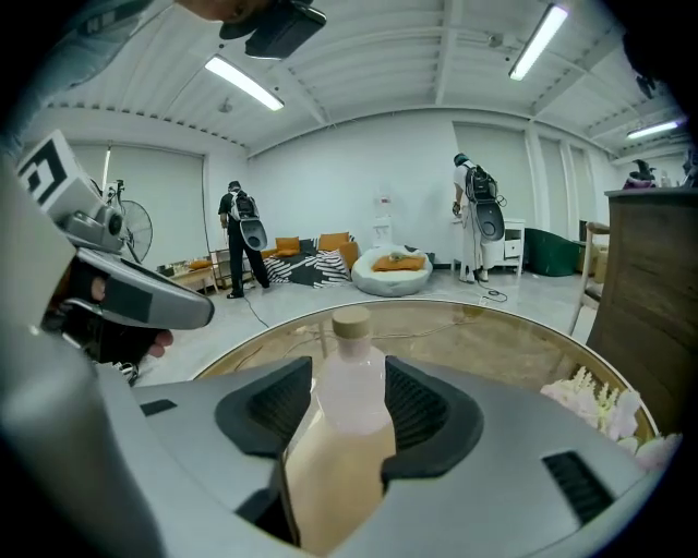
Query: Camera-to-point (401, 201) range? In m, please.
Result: 2.29
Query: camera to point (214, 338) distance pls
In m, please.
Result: 1.02
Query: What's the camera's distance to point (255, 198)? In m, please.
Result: 2.96
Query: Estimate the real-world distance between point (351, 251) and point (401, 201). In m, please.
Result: 1.09
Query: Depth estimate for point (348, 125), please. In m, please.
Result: 2.19
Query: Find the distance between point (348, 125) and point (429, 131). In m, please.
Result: 1.31
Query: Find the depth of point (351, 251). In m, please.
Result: 2.42
